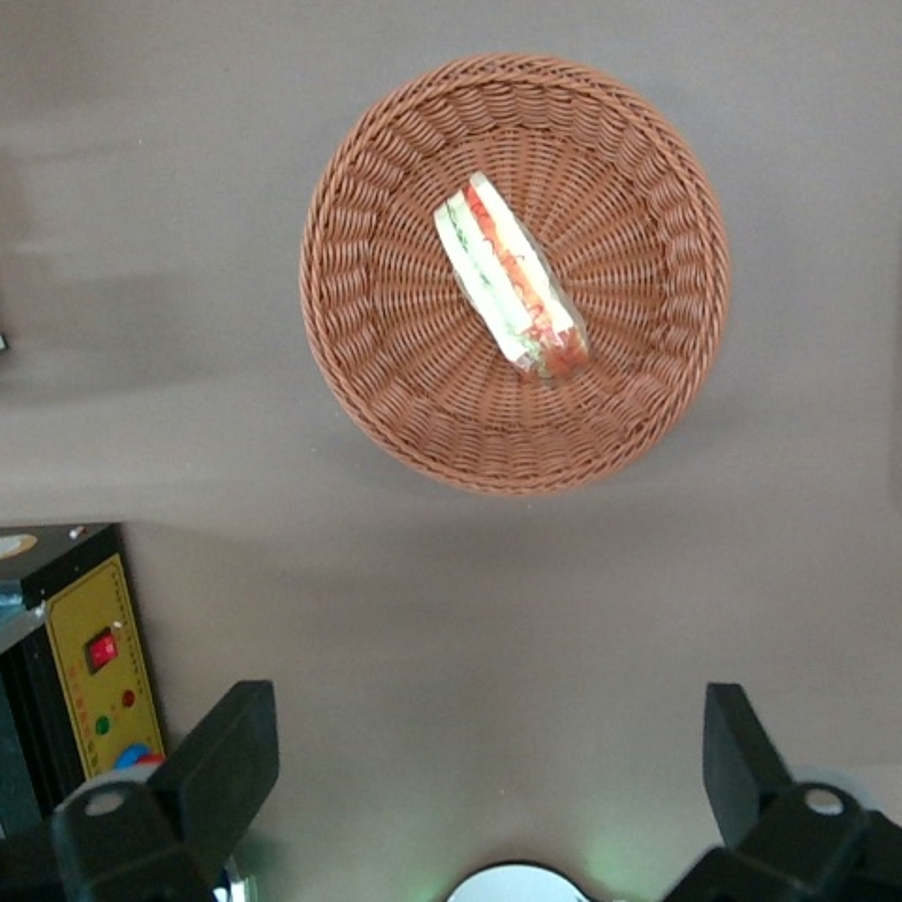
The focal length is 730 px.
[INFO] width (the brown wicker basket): 29.0 cm
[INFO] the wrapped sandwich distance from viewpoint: 44.5 cm
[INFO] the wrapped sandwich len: 13.1 cm
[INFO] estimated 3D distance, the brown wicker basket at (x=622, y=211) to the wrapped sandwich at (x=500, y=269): 13.3 cm
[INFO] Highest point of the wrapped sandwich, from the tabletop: 12.9 cm
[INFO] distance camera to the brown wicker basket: 52.7 cm
